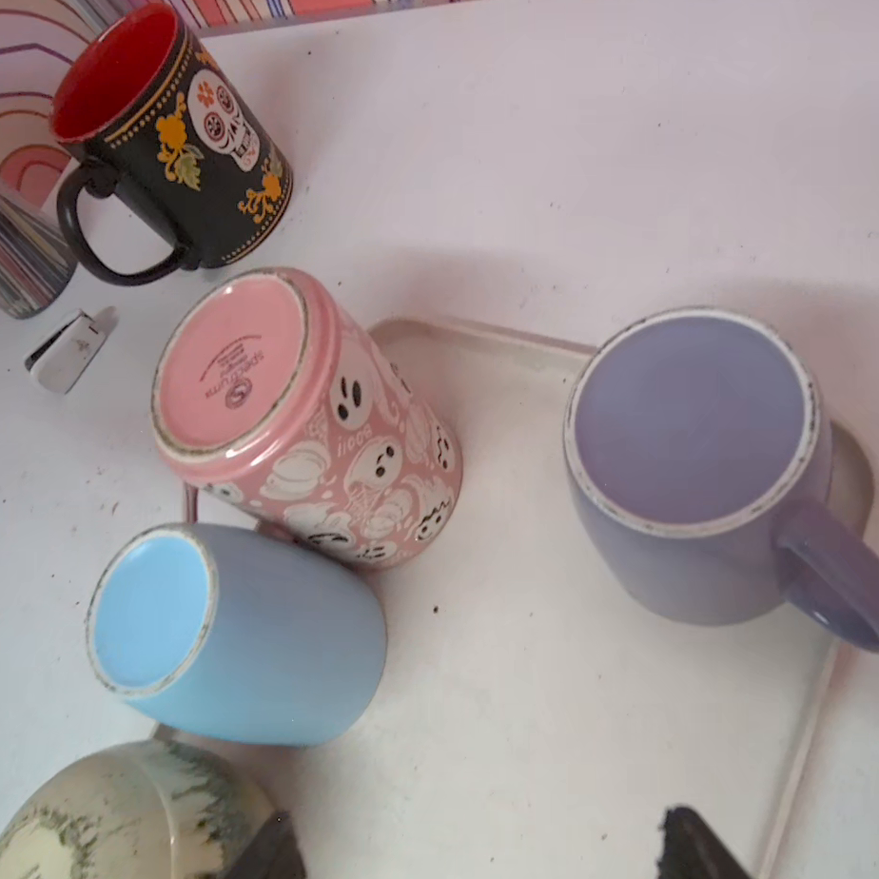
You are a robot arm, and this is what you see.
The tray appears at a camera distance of 260 mm.
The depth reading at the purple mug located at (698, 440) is 191 mm.
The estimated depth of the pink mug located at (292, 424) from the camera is 218 mm.
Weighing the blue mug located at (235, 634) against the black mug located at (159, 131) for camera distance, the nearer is the blue mug.
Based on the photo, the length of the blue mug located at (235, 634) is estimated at 118 mm.
